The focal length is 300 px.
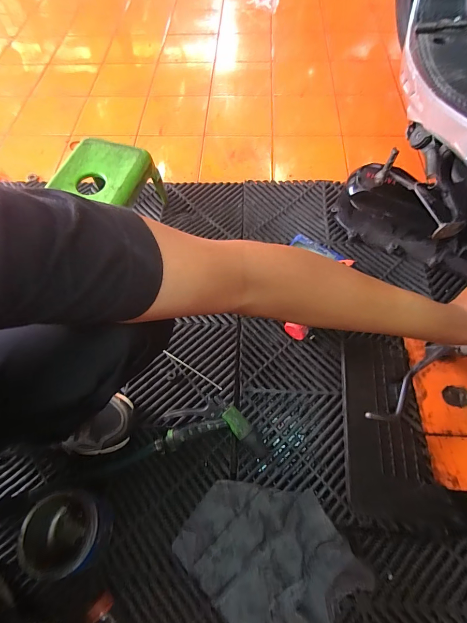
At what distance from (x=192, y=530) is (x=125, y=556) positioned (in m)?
0.103

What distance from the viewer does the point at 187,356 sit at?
1.960 ft

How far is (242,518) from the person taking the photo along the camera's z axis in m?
0.460

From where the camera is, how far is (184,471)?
1.657 ft

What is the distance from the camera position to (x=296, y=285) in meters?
0.274

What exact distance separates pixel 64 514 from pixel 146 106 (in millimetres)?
1130

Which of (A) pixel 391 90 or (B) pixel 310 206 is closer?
(B) pixel 310 206

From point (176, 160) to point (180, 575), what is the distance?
882mm

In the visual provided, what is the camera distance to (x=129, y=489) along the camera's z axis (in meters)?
0.488

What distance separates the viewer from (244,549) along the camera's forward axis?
1.456 ft

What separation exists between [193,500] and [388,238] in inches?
24.79

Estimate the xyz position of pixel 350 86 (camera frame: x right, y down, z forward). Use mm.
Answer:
(407, -783, 1057)

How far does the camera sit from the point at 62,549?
1.446ft

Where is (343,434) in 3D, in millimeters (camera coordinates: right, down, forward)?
(189, 212, 525)

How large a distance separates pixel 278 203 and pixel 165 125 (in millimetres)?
591

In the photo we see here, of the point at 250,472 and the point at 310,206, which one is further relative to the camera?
the point at 310,206

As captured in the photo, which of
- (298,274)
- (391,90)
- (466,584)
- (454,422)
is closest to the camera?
(298,274)

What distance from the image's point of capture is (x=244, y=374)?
576 millimetres

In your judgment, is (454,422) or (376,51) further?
(376,51)

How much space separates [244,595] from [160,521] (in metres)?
0.155

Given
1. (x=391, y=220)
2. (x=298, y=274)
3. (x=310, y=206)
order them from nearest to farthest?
(x=298, y=274) < (x=391, y=220) < (x=310, y=206)

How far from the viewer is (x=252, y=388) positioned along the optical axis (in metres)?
0.565

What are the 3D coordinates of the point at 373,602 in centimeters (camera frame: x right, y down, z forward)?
(19.6, 40.9, 42.7)
